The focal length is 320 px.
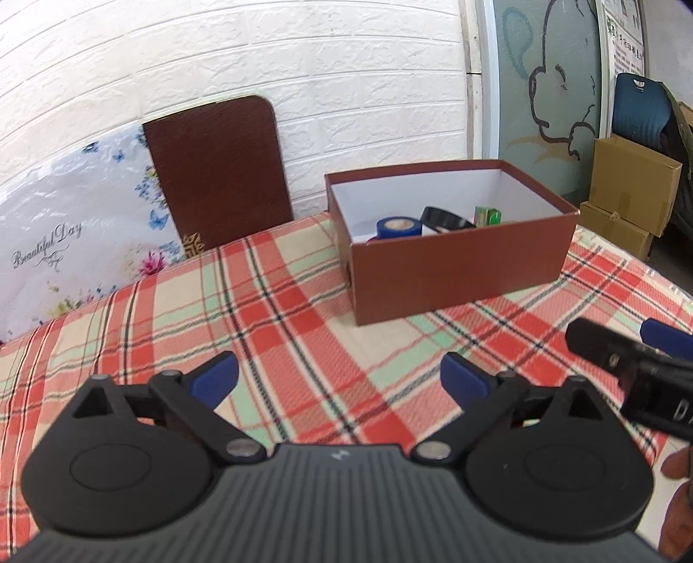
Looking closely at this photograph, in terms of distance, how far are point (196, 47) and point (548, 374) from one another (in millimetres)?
608

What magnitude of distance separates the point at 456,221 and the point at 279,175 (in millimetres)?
304

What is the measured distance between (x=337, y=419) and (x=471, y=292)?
19.4 cm

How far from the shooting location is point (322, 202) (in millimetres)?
599

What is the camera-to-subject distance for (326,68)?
47.3 centimetres

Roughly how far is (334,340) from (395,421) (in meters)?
0.109

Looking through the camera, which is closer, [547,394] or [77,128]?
[547,394]

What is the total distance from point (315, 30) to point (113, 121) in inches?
14.09

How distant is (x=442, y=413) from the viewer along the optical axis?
0.233 metres

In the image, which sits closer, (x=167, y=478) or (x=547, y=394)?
(x=167, y=478)

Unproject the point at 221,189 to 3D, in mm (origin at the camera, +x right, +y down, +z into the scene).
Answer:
(-183, -143, 476)

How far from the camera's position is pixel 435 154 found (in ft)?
2.180

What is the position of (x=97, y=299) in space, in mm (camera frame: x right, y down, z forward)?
(-413, 34, 446)

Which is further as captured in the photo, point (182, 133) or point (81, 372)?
point (182, 133)

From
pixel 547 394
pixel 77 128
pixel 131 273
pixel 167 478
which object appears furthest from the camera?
pixel 131 273

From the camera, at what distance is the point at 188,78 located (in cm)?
38.5

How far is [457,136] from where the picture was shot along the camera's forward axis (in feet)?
2.186

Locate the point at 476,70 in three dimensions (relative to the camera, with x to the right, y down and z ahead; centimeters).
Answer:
(31.8, -47.8, 58.0)

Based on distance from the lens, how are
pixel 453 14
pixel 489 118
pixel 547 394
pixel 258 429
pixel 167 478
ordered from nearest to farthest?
1. pixel 167 478
2. pixel 547 394
3. pixel 258 429
4. pixel 453 14
5. pixel 489 118

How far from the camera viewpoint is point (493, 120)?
0.643 metres

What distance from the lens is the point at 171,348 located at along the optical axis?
1.084ft

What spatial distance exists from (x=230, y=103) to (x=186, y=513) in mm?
509

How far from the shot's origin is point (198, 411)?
7.2 centimetres
